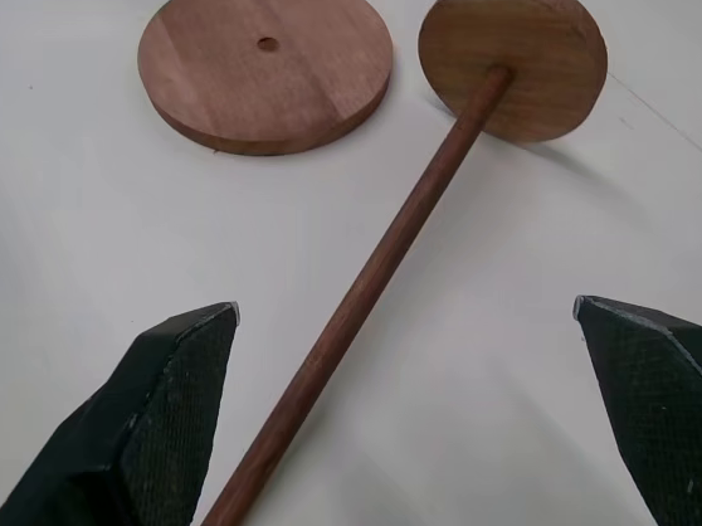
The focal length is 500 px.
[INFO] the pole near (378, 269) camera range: 0.172m.
